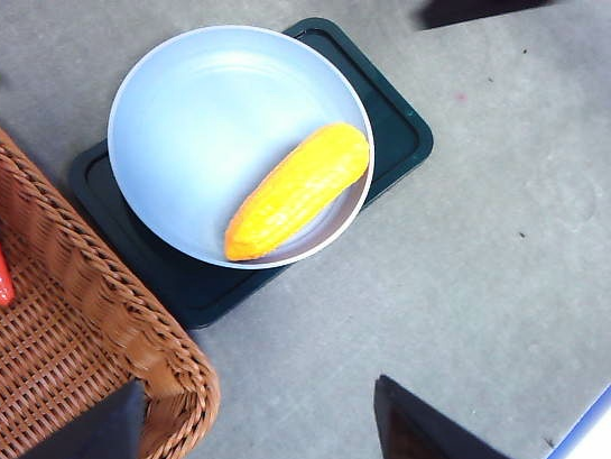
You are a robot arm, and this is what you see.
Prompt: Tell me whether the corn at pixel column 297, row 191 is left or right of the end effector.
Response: right

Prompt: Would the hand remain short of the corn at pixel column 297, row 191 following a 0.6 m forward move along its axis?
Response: No

